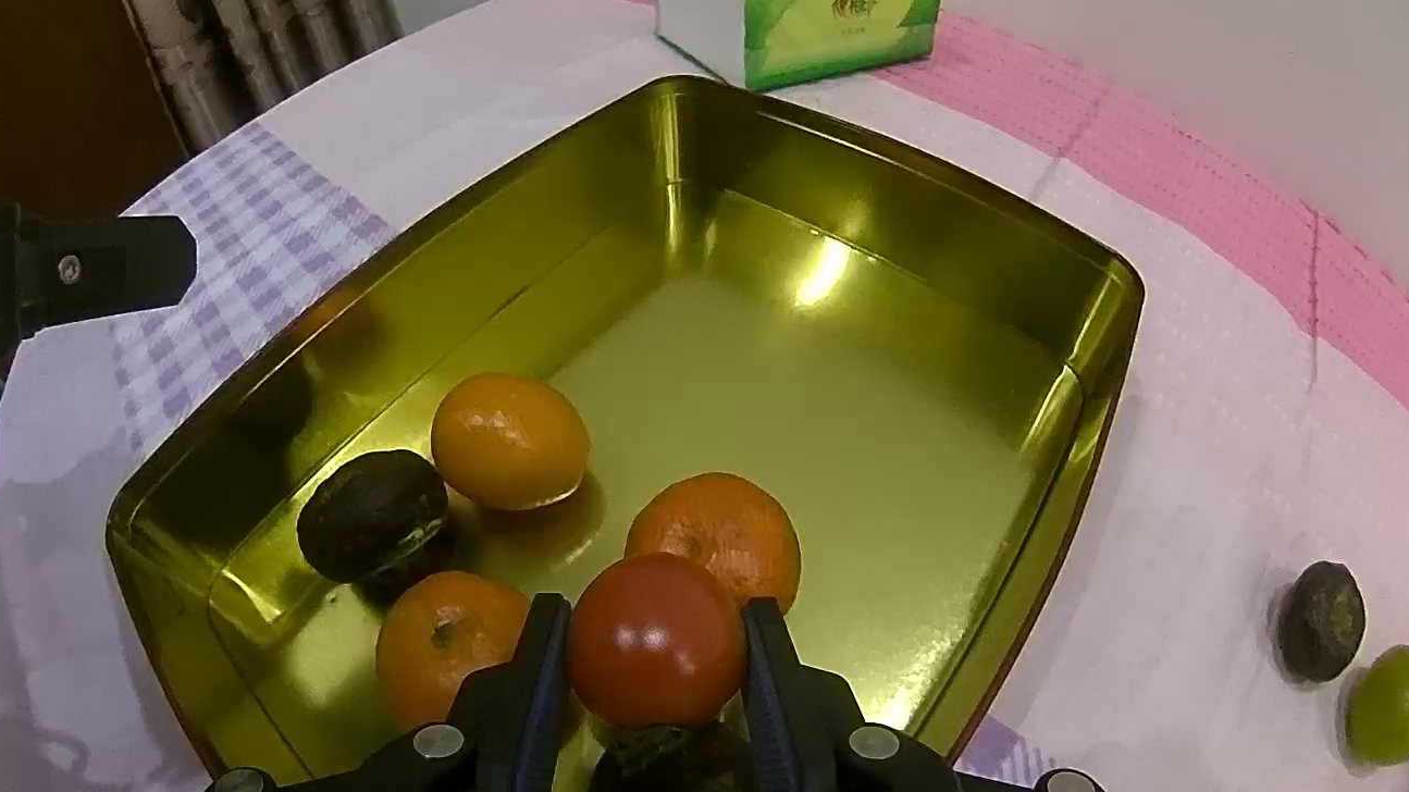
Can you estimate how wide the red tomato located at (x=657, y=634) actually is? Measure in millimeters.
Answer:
28mm.
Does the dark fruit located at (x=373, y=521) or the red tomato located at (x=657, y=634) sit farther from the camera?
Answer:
The dark fruit.
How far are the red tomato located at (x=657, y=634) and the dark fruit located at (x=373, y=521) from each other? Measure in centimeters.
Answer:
8.0cm.
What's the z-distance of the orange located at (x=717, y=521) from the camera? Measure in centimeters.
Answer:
13.6cm.
